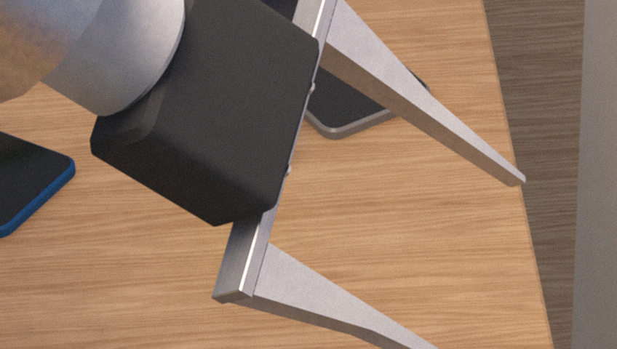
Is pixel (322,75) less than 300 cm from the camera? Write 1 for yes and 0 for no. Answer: 1
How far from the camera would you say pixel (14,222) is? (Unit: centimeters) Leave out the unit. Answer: 116.5
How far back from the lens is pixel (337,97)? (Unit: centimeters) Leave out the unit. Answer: 123.8
